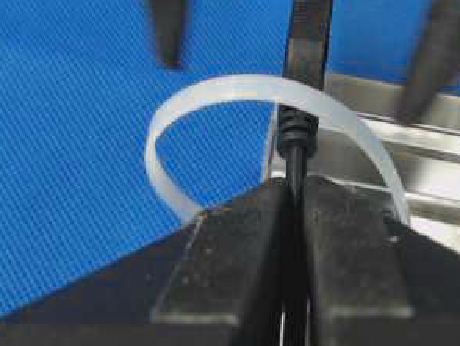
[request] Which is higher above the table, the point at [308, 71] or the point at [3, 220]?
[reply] point at [308, 71]
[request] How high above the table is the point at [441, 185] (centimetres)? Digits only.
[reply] 2.9
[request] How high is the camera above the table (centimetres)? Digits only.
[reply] 20.5
